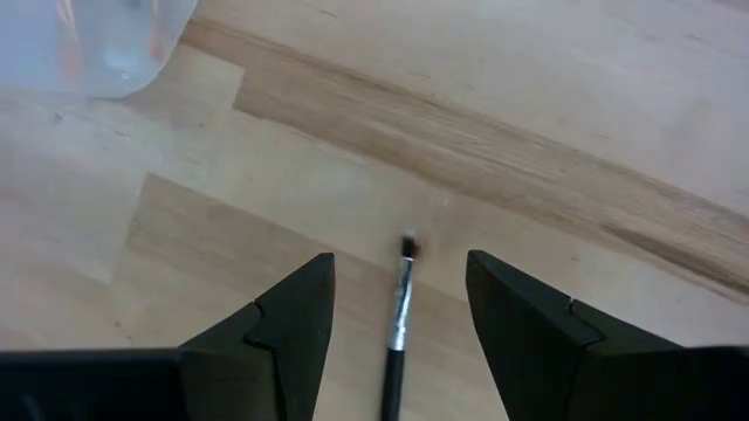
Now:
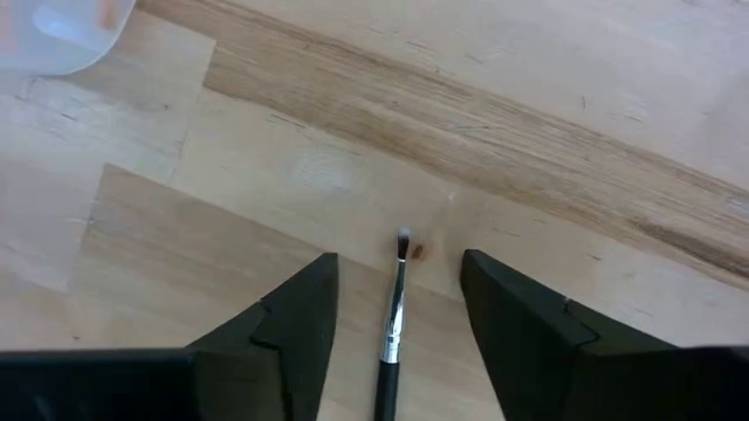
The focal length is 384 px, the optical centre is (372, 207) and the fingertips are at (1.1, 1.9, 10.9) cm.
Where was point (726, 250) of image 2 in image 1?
[688, 252]
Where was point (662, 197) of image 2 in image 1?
[630, 204]
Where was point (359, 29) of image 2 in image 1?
[368, 60]
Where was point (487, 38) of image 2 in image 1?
[477, 68]
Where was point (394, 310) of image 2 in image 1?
[400, 303]
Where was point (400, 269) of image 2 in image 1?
[407, 266]
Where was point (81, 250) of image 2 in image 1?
[125, 248]
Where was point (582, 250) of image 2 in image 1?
[563, 252]
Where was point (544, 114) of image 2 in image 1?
[527, 132]
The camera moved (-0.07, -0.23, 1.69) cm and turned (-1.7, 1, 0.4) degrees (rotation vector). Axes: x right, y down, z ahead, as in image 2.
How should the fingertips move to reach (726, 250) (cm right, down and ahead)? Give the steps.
Same point in image 1: (688, 252)
Lens distortion: small
Without the rotation = (688, 252) rotated by (1.7, -1, -0.4) degrees = (676, 238)
Shift in x = 676 − 726 = -50 px
Pixels from centre = 676 − 372 = 304 px
Depth = (focal length × move right − pixels from centre × move ahead) / shift = (384 × (-0.07) − 304 × 1.69) / (-50) = (-26.88 − 513.76) / (-50) = -540.64 / (-50) = 10.8 cm
Right of the camera = (x − centre x) × depth / focal length = (726 − 372) × 10.8 / 384 = 10.0 cm
Down from the camera = (y − centre y) × depth / focal length = (250 − 207) × 10.8 / 384 = 1.2 cm
From the fingertips = (right, down, depth) − fingertips = (10.0, 1.2, 10.8) − (1.1, 1.9, 10.9) = (8.9, -0.7, -0.1) cm
Between the fingers? no
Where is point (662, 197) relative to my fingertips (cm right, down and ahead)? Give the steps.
Same point in image 1: (630, 204)
Lens distortion: small
Without the rotation = (630, 204) rotated by (1.7, -1, -0.4) degrees = (621, 191)
Shift in x = 621 − 662 = -41 px
Pixels from centre = 621 − 372 = 249 px
Depth = (focal length × move right − pixels from centre × move ahead) / shift = (384 × (-0.07) − 249 × 1.69) / (-41) = (-26.88 − 420.81) / (-41) = -447.69 / (-41) = 10.9 cm
Right of the camera ≈ 8.4 cm
Down from the camera ≈ -0.3 cm
From the fingertips = (right, down, depth) − fingertips = (8.4, -0.3, 10.9) − (1.1, 1.9, 10.9) = (7.3, -2.2, 0.0) cm
Between the fingers? no
